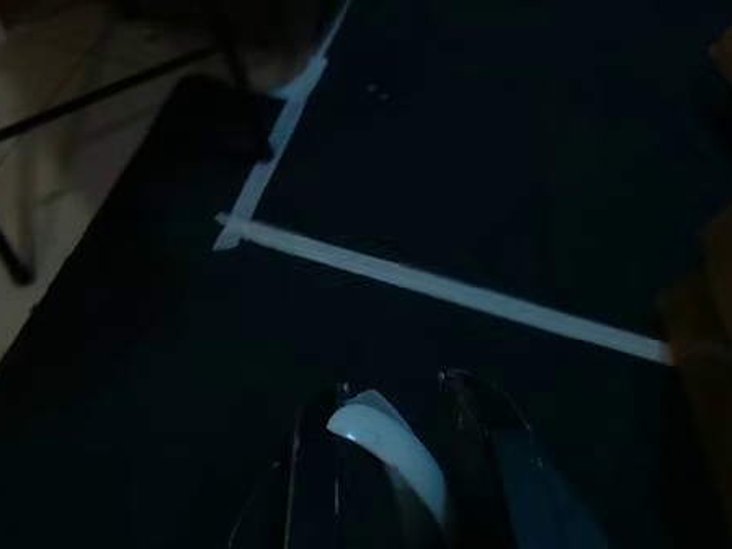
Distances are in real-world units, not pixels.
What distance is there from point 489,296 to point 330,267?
218 millimetres

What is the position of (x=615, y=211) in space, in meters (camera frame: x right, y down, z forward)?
(0.376, -0.094, 1.021)

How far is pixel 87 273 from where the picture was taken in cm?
86.3

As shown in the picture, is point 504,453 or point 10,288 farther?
point 10,288

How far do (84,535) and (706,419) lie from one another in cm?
73.9

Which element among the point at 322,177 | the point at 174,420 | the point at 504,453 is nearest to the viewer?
the point at 504,453

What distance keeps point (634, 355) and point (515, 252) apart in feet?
0.691

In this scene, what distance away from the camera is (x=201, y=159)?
3.254 feet

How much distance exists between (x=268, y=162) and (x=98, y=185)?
0.247 meters

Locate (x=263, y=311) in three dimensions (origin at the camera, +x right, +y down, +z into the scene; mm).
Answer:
(-132, 48, 855)

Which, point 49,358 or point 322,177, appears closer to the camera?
point 49,358

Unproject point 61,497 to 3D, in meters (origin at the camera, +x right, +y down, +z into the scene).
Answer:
(-0.330, 0.241, 0.698)

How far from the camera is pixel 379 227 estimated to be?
3.124 ft

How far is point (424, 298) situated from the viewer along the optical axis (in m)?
0.891

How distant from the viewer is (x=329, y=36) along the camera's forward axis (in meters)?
1.192

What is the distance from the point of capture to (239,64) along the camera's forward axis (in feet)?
3.104

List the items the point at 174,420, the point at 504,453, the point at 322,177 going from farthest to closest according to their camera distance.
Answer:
1. the point at 322,177
2. the point at 174,420
3. the point at 504,453

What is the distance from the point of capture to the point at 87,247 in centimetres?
88.4

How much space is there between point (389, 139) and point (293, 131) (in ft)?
0.496

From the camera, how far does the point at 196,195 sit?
95.2 cm

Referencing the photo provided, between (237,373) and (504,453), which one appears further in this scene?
(237,373)

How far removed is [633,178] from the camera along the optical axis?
3.497 feet

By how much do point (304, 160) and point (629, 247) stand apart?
0.496 m
